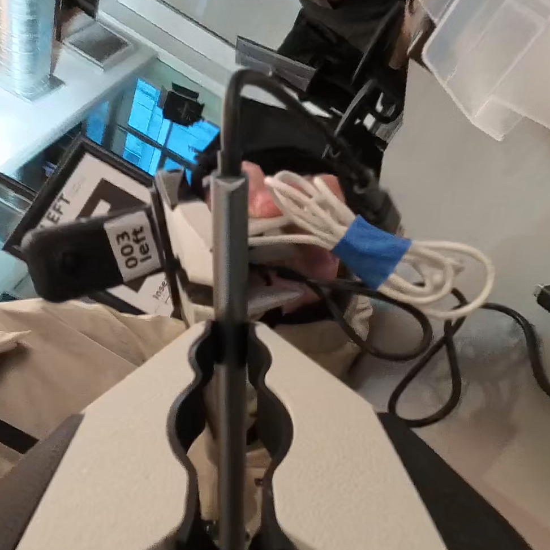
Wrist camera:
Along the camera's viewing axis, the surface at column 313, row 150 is 1566 mm out.
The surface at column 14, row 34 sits 3479 mm from the camera.
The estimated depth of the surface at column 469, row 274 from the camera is 318 mm.
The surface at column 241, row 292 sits 131 mm from the camera.
